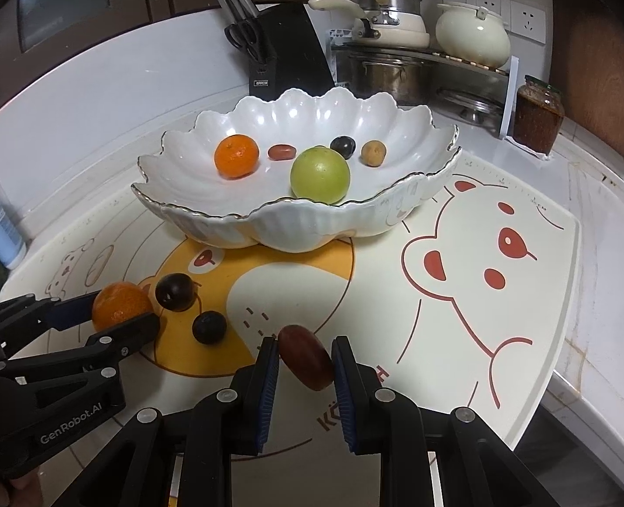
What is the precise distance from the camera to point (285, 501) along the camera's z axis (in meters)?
0.085

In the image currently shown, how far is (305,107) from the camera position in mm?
314

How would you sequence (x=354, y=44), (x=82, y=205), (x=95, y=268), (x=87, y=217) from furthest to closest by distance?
1. (x=354, y=44)
2. (x=82, y=205)
3. (x=87, y=217)
4. (x=95, y=268)

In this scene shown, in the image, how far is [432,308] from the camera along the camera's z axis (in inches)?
6.16

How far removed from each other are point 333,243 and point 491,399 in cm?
15.3

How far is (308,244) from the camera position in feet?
0.503

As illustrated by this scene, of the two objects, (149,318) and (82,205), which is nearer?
(149,318)

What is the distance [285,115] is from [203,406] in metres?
0.335

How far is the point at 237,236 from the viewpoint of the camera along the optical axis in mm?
146

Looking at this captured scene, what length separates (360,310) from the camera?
16.0 centimetres

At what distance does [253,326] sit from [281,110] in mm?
280

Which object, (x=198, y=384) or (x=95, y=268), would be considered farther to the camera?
(x=95, y=268)

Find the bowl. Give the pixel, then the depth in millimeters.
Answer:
[230,226], 135 millimeters

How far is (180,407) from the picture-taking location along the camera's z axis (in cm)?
12.0

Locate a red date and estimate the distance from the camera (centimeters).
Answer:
(306, 363), 10.4 centimeters

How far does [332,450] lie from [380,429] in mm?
62

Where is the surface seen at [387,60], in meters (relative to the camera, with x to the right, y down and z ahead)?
(0.152, -0.393, 0.425)

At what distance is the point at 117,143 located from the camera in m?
0.353

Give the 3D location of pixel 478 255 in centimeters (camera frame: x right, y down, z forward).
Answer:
(13.2, -0.1, 18.5)
